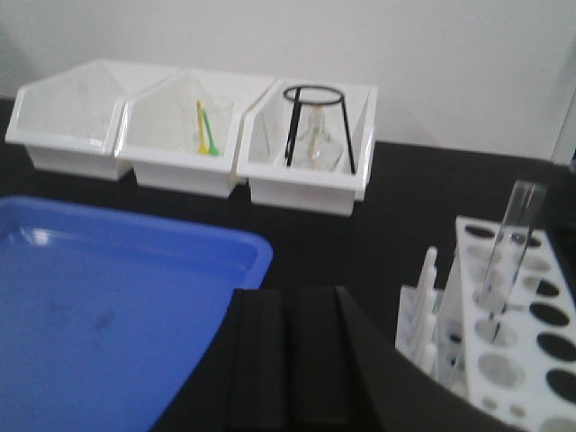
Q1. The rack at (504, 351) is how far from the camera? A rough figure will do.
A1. It's about 0.26 m away.

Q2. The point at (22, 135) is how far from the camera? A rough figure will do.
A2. It's about 0.59 m away.

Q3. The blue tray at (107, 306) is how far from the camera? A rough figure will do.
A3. It's about 0.40 m away.

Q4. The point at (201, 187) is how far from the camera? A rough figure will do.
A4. It's about 0.58 m away.

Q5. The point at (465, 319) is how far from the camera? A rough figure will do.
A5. It's about 0.28 m away.

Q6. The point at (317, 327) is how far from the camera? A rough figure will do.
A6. It's about 0.10 m away.

